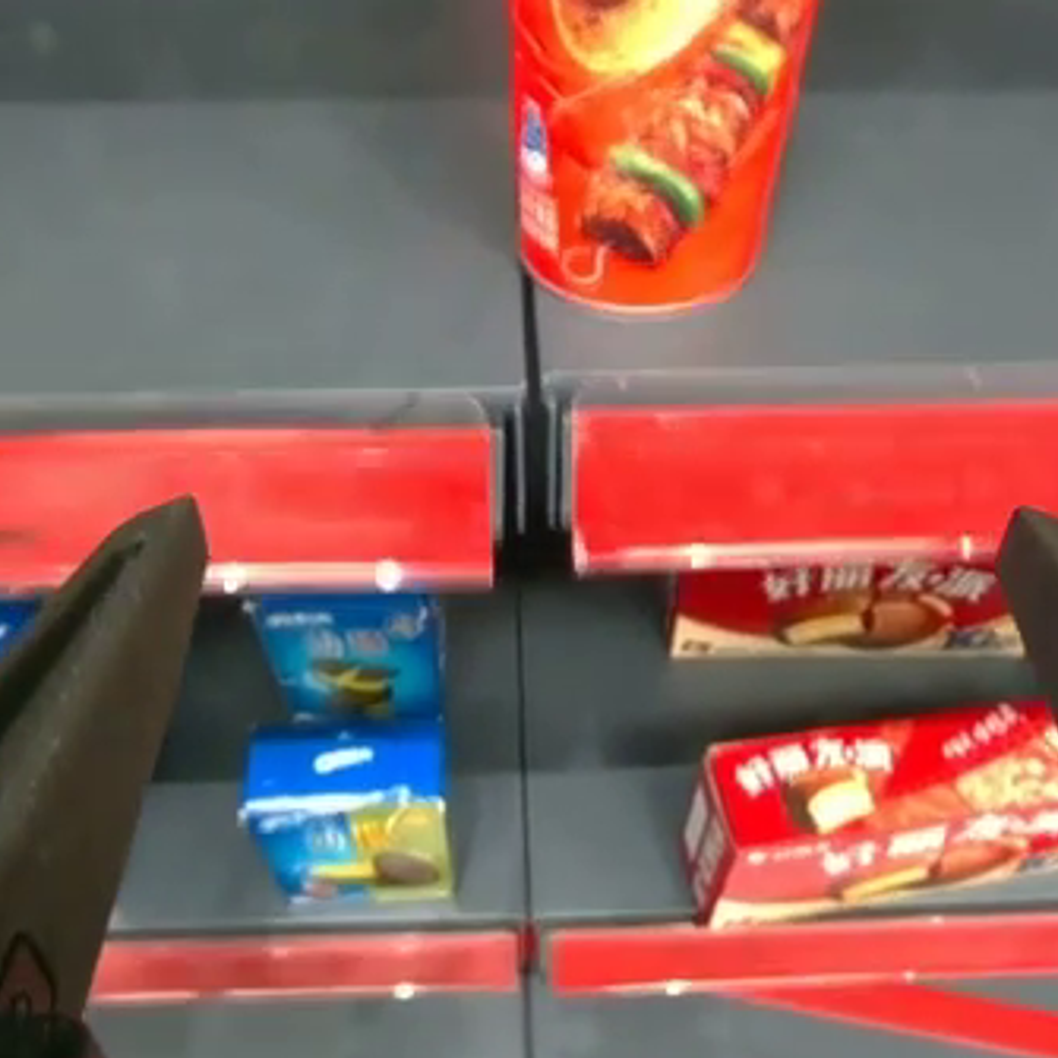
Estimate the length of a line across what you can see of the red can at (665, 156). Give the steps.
Physical size ≈ 6.2 cm
Endpoints: (519, 156), (778, 156)
Size in the image = 778 - 519 = 259 px
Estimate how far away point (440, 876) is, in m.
0.559
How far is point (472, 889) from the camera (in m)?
0.587
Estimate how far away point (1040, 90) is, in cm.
33.0
